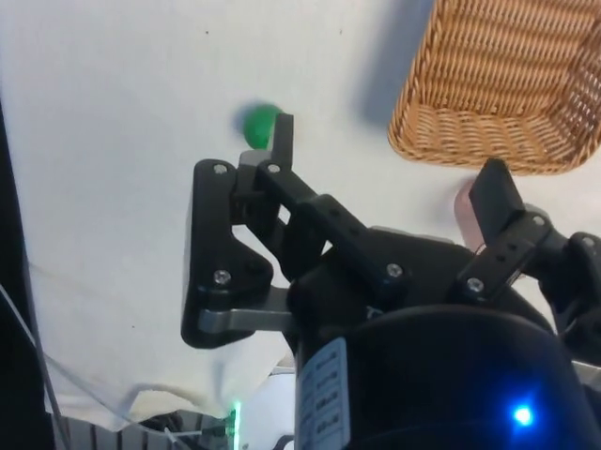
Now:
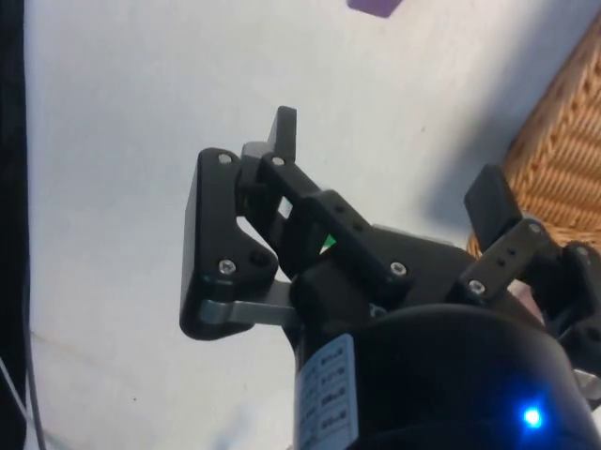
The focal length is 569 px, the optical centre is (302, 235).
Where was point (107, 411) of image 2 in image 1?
[109, 340]
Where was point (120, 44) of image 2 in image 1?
out of view
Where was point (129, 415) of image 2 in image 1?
[129, 343]
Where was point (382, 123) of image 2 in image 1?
[301, 29]
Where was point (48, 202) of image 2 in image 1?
[21, 137]
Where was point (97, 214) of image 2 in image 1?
[65, 144]
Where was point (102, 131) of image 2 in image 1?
[56, 63]
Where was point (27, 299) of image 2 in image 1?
[19, 234]
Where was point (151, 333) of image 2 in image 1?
[134, 258]
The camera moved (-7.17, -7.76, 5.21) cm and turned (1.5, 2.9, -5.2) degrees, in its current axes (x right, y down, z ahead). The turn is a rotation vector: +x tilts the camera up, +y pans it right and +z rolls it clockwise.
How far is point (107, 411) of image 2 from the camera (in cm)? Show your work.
Same point in image 1: (109, 340)
Lens distortion: small
With the camera's turn undone = (109, 340) rotated by (-1.5, -2.9, 5.2) degrees = (66, 338)
Parallax in y = 338 - 411 = -73 px
Pixels from centre = 338 - 235 = 103 px
Depth = (focal length * move down - pixels from centre * move ahead) / parallax = (569 * (-7.76) - 103 * 5.21) / (-73) = (-4415.44 - 536.63) / (-73) = -4952.07 / (-73) = 67.8 cm
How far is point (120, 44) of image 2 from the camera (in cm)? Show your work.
Same point in image 1: out of view, so can't triangulate
Depth by eye: about 39.9 cm
